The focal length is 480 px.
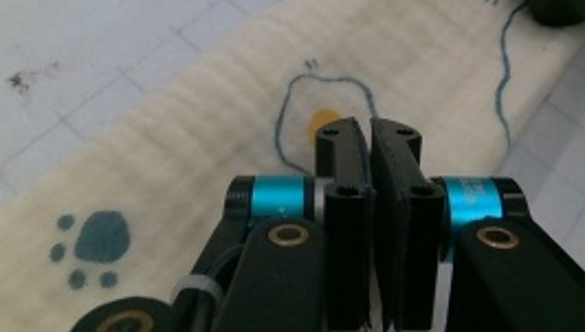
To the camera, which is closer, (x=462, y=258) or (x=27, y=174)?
(x=462, y=258)

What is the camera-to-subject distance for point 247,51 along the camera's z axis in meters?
0.105

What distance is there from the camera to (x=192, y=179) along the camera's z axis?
9.7 cm

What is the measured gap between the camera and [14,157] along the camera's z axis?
12.1 centimetres

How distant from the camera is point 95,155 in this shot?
9.7cm

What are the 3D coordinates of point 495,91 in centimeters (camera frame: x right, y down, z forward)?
(5.4, -2.0, 12.4)

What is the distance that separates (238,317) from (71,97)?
0.097 meters

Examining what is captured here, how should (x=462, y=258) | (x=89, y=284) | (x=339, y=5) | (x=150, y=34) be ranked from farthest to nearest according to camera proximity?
1. (x=150, y=34)
2. (x=339, y=5)
3. (x=89, y=284)
4. (x=462, y=258)

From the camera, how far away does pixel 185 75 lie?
0.102 m

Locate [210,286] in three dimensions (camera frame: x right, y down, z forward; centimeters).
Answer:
(-1.1, 1.6, 6.7)

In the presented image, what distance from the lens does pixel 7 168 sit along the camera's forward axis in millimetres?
120

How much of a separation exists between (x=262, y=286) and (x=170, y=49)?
3.78 inches

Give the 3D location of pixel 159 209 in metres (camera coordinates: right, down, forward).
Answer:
(-0.025, 0.008, 0.094)

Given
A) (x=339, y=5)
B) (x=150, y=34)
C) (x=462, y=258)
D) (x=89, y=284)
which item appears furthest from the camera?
(x=150, y=34)

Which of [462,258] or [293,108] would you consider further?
[293,108]

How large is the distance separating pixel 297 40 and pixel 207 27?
1.71 inches

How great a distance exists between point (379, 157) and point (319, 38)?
36 mm

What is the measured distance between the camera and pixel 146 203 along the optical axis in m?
0.094

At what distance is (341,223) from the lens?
76 mm

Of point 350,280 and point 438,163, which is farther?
point 438,163

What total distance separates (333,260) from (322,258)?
1.3 cm

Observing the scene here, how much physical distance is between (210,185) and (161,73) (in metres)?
0.051

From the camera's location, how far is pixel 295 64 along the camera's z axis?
0.106 m
